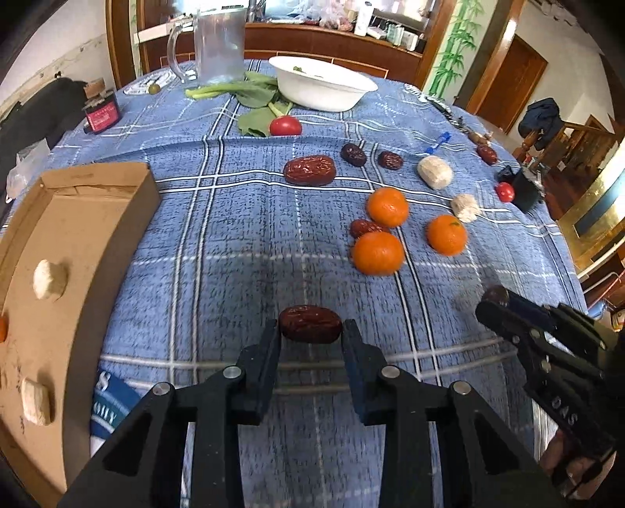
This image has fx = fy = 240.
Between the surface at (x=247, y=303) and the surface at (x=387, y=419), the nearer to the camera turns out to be the surface at (x=387, y=419).
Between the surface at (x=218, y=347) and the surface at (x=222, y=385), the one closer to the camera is the surface at (x=222, y=385).
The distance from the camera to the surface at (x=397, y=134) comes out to 27.4 centimetres.
